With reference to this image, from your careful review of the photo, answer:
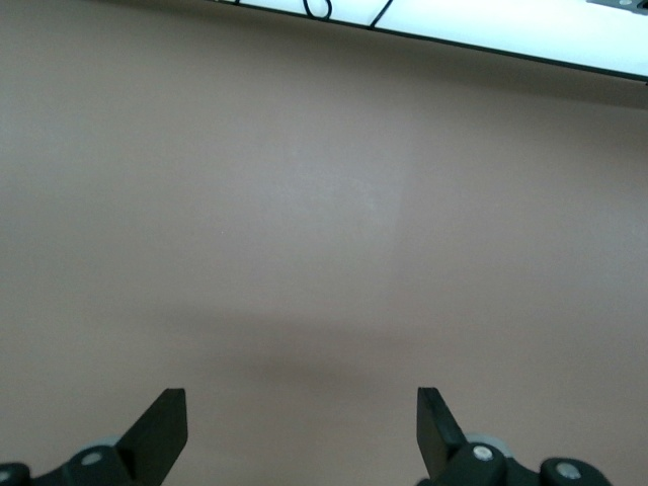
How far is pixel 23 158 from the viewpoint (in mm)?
607

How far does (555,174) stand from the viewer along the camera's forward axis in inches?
25.03

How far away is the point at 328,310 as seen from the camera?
0.627 metres

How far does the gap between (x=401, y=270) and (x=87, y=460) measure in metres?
0.558

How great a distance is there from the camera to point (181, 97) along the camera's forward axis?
0.613 m

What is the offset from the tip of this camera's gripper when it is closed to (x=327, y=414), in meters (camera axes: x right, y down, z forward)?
(0.011, 0.207, 0.466)

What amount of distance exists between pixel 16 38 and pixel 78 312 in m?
0.433

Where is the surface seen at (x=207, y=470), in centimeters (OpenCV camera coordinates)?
(-19.3, 35.8, 62.5)

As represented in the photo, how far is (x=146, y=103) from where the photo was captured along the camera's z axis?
612 millimetres

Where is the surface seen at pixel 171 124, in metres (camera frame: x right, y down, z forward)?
(-0.244, -0.194, 0.614)

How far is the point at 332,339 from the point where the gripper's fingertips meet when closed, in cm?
47.2

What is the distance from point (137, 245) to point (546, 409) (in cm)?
71.5

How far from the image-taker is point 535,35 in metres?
0.620

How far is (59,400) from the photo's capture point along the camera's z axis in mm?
615

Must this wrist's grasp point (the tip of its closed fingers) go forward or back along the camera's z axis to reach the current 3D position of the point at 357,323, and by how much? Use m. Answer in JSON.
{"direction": "forward", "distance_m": 0.465}

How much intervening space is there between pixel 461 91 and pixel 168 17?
47.7 centimetres

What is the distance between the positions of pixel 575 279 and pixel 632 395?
216mm

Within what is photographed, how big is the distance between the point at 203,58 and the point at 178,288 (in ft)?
1.194

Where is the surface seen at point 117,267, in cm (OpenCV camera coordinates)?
(-33.0, 3.2, 61.5)

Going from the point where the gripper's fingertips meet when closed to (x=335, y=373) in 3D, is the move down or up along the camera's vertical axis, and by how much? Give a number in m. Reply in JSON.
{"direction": "down", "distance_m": 0.139}

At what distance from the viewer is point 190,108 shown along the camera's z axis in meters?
0.614

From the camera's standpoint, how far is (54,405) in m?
0.615
